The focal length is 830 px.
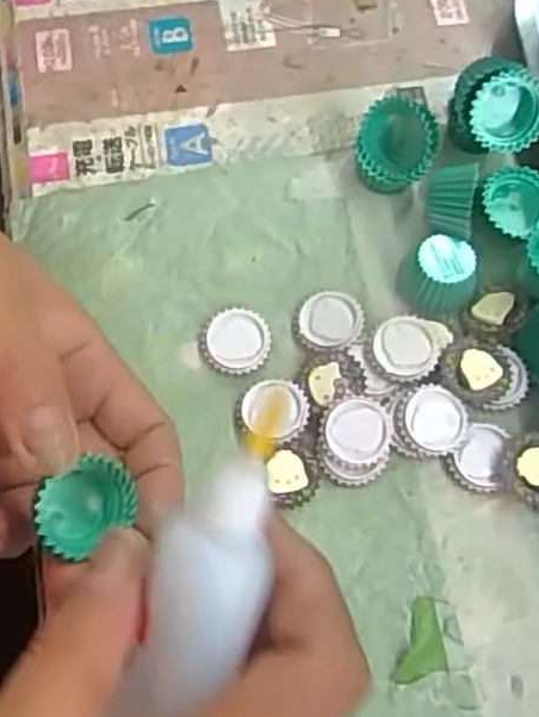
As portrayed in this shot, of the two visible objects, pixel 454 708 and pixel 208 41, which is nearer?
pixel 454 708

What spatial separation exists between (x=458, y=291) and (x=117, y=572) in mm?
198

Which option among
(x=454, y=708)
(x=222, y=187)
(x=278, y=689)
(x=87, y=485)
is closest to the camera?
(x=278, y=689)

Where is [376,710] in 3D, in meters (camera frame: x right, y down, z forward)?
(0.038, 0.127, 0.303)

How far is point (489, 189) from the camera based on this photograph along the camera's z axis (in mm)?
363

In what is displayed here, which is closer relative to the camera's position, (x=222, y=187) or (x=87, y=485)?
(x=87, y=485)

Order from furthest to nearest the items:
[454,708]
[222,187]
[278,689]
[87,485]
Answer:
[222,187] → [454,708] → [87,485] → [278,689]

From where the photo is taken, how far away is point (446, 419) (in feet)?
1.07

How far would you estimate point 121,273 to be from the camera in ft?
1.14

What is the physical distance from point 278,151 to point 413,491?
16.0 cm

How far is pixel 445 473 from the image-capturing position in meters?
0.33

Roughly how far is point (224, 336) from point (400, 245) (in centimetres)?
8.7

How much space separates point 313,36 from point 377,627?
26.6 cm

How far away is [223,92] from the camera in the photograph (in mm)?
380

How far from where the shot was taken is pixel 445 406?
32.8cm

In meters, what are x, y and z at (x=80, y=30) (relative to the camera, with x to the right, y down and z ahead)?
(-0.089, -0.155, 0.386)

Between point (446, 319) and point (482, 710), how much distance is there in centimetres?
15.0

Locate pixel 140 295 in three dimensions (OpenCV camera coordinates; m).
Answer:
(-0.054, -0.026, 0.345)

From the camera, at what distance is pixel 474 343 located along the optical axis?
0.34 m

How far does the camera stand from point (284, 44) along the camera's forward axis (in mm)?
389

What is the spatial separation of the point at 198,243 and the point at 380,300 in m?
0.08

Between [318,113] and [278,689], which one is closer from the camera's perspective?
[278,689]

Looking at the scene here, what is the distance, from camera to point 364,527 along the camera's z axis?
32.3cm
